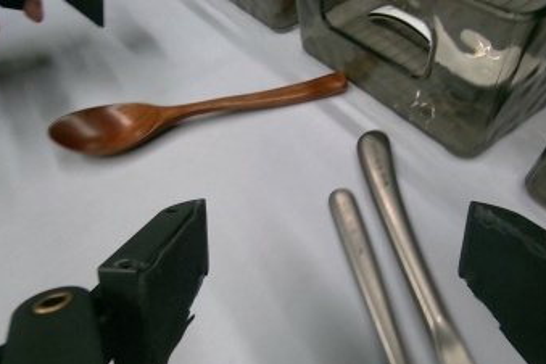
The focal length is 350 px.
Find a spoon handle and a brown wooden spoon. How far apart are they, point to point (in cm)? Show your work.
Spoon handle: at (384, 165), depth ≈ 17.7 cm
Brown wooden spoon: at (102, 131), depth ≈ 21.1 cm
Offset across the image ≈ 16.4 cm
Depth offset = 21.1 − 17.7 = 3.4 cm
Straight-line distance = √(offset across the image² + depth offset²) = √(16.4² + 3.4²) = 16.7 cm
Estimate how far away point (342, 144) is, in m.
0.197
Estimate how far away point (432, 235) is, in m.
0.158
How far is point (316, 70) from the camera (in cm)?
23.9
